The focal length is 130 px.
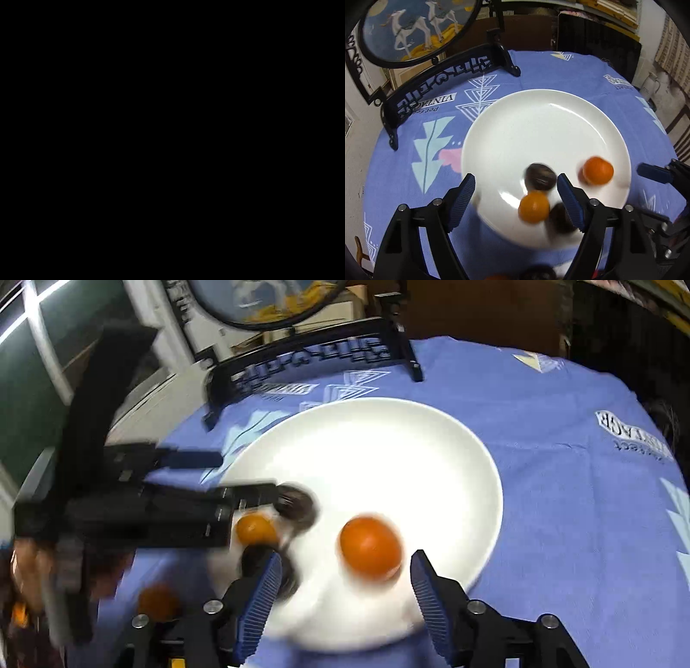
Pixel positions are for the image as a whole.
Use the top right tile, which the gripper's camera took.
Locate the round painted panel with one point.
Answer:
(416, 28)

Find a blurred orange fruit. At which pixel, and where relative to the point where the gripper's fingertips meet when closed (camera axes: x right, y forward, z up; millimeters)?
[534, 207], offset (20, -7, -33)

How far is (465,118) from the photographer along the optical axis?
0.250 meters

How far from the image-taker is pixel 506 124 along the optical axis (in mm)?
219

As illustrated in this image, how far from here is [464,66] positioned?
0.289 meters

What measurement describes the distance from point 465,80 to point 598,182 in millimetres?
392

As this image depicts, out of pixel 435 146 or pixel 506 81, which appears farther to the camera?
pixel 506 81

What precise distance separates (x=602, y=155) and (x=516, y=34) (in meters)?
1.006

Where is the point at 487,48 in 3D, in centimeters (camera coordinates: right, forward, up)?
(-7.5, 29.2, 25.5)

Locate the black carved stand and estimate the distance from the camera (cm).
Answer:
(457, 61), 26.6 cm

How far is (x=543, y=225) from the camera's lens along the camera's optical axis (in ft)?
0.436

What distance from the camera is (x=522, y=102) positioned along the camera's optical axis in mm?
233

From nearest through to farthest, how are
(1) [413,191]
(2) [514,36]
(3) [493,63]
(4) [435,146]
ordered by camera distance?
(1) [413,191], (4) [435,146], (3) [493,63], (2) [514,36]

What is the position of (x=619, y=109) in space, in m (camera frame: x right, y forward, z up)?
(0.258, 0.247, 0.078)

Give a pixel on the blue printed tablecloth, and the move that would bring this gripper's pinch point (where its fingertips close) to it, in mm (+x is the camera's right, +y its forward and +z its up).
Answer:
(410,172), offset (-200, 56, -24)

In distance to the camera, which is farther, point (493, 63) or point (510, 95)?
point (493, 63)

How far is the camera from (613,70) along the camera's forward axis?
14.79 inches

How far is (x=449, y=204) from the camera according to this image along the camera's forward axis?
0.229 ft

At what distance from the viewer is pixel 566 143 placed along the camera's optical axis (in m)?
0.204

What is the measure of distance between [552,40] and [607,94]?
2.777 feet

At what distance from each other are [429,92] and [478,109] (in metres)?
0.209
